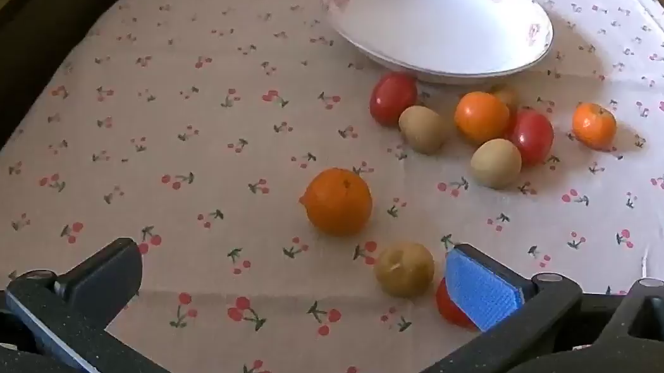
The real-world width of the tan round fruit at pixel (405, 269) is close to 2.8 centimetres.
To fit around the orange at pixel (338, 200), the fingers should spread 3.5 centimetres.
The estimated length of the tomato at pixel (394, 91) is 3.6 centimetres.
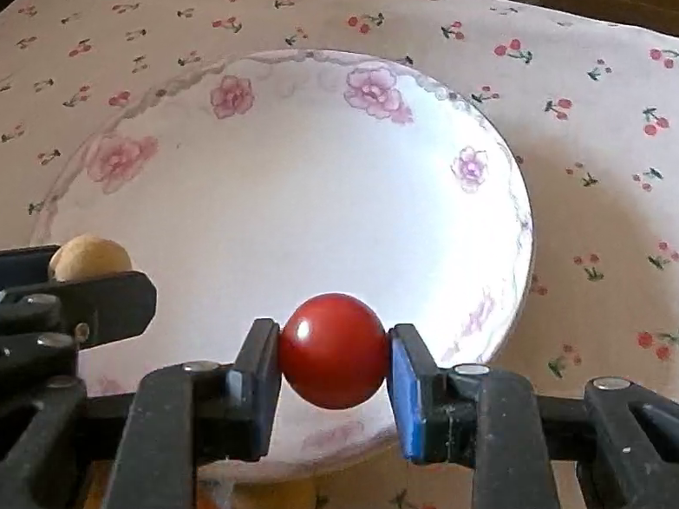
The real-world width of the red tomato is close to 2.4 centimetres.
